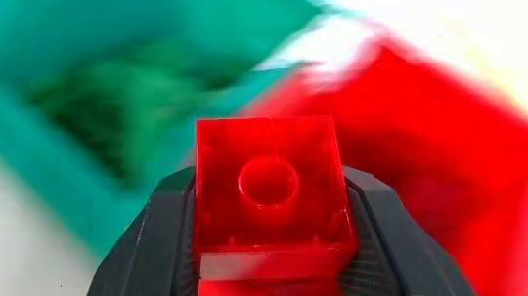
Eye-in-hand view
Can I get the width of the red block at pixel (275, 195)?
3.0 cm
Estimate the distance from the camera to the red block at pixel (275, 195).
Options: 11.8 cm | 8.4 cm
8.4 cm
